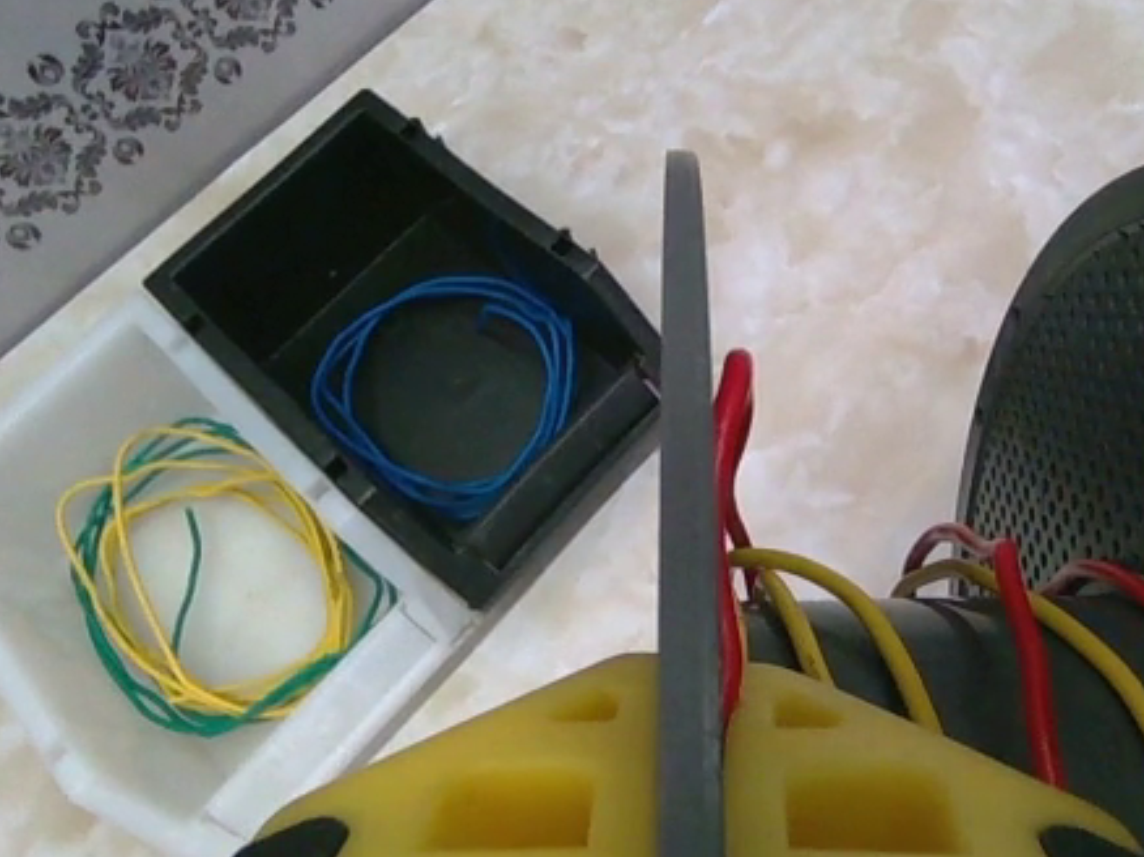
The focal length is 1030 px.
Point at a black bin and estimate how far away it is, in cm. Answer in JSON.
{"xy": [369, 210], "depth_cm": 46.0}
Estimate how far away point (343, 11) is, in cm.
52.4
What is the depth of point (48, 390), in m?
0.39
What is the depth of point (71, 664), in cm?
36.7
